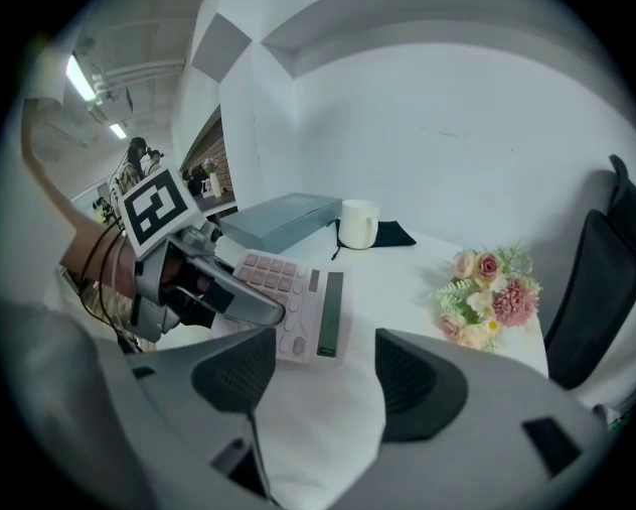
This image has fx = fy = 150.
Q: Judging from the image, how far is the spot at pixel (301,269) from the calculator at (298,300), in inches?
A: 1.4
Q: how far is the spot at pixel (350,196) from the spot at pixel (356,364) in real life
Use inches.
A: 21.0
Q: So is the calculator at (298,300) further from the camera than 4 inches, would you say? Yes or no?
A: yes
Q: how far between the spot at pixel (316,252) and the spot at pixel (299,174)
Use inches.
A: 19.6
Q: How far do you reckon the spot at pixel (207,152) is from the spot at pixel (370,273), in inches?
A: 90.7
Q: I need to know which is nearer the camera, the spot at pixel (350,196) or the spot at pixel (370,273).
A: spot at pixel (370,273)
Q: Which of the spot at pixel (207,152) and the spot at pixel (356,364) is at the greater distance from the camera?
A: spot at pixel (207,152)
